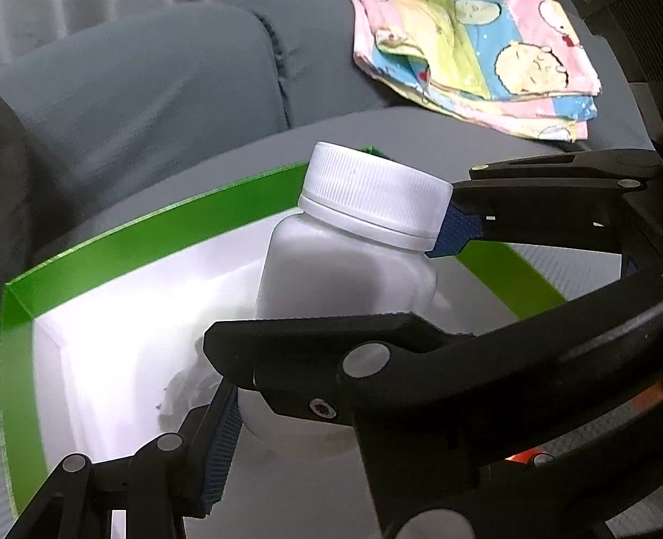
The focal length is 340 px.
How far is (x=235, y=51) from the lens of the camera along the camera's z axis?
1.227ft

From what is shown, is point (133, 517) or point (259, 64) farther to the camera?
point (259, 64)

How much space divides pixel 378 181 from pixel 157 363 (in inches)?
6.93

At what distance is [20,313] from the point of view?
0.431 ft

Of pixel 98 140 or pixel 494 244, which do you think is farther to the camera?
pixel 98 140

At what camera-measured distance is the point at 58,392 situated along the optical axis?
0.141 m

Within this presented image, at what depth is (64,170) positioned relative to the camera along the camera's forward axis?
27.7cm

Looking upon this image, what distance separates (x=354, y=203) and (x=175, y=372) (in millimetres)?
162

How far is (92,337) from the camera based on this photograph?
0.182 metres

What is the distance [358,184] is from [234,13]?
49.0 cm

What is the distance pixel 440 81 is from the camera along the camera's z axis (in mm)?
549

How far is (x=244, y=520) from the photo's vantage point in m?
0.127

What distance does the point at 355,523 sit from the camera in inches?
5.13

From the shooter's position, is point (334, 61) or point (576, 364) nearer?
point (576, 364)

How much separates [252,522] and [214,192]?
0.184 metres

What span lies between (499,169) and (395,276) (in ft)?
0.227

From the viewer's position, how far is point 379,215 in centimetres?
6.9

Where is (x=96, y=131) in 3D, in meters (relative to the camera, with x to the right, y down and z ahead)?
(-0.259, -0.161, 0.288)

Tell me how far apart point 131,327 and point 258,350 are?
0.581 ft

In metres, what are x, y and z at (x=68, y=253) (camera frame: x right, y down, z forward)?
(-0.148, -0.012, 0.149)

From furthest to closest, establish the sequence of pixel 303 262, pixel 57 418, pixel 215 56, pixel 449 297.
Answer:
pixel 215 56 → pixel 449 297 → pixel 57 418 → pixel 303 262

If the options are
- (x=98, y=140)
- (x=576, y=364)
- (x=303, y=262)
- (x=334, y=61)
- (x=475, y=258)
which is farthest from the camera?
(x=334, y=61)

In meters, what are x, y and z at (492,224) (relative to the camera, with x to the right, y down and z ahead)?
(0.049, -0.014, 0.094)
